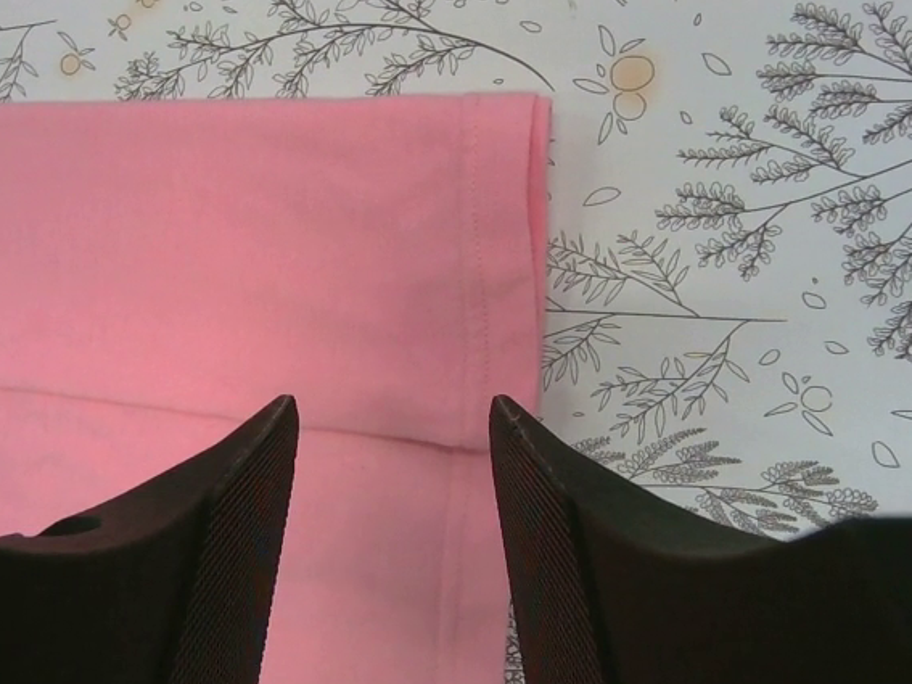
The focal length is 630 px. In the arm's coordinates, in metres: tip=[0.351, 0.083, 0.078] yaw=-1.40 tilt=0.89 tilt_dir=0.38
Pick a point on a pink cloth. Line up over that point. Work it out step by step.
Pink cloth: at (113, 277)
Going straight down, the gripper lands at: (440, 385)
Gap right in the picture ≈ -0.128 m
Gap up in the picture ≈ 0.037 m
Picture right, in the arm's axes = (cos(yaw), sin(yaw)) = (cos(-1.40), sin(-1.40)) = (0.170, -0.985)
Picture up, in the arm's axes = (-sin(yaw), cos(yaw)) = (0.985, 0.170)
Move = gap right × picture right + gap up × picture up = -0.128 × (0.170, -0.985) + 0.037 × (0.985, 0.170) = (0.015, 0.132) m
New position = tip + move = (0.351, 0.083) + (0.015, 0.132) = (0.366, 0.215) m
Length of the move = √(0.015² + 0.132²) = 0.133 m
Already lined up (within 0.02 m)? 0.133 ≥ 0.02, so no
